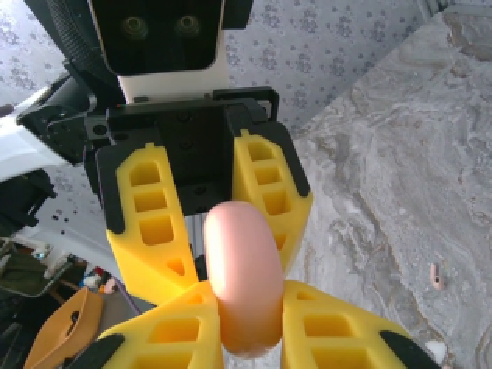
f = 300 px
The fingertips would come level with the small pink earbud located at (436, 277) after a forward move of 0.19 metres.
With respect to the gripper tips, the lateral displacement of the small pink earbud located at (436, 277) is 0.22 metres right.
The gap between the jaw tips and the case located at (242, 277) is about 0.02 metres.
